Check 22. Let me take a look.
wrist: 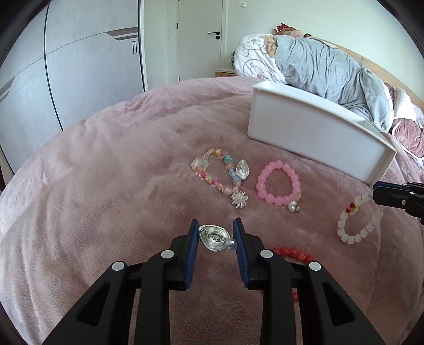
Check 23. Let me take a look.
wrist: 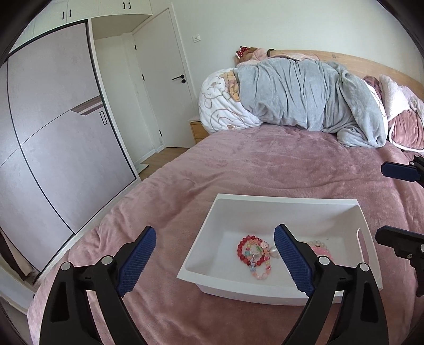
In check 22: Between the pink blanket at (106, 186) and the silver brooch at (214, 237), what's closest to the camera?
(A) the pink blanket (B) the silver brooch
(B)
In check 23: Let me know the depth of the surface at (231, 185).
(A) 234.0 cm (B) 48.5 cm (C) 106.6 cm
(B)
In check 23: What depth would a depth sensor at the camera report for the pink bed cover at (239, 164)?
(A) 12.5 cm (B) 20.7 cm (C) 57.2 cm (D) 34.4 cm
(C)
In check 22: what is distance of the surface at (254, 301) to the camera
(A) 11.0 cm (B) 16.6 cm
(A)
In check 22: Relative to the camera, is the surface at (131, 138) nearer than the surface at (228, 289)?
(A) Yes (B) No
(B)
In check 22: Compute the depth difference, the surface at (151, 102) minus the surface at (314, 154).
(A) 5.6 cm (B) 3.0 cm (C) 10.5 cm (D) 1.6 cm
(C)
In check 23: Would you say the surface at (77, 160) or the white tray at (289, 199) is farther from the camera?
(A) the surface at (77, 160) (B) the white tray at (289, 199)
(A)
